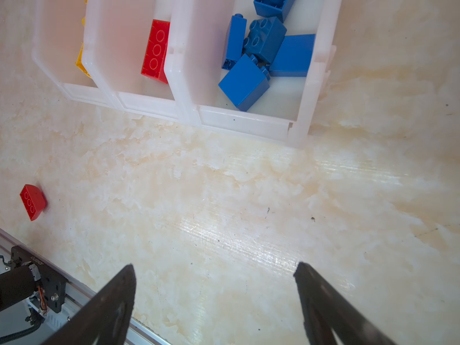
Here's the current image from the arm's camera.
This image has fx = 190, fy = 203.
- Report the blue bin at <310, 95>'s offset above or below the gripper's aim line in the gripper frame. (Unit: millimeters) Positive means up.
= 67
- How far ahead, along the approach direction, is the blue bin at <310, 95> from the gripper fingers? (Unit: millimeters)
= 79
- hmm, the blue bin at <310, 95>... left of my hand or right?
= right
